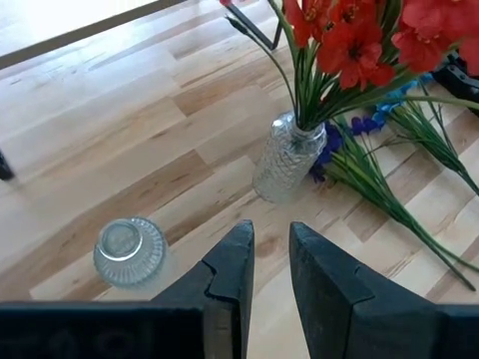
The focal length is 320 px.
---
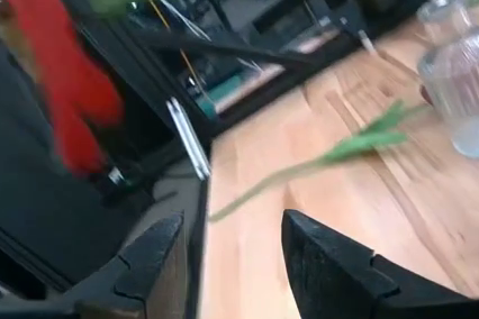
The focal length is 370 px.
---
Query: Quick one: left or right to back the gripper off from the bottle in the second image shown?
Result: left
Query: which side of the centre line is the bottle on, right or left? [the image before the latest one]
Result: left
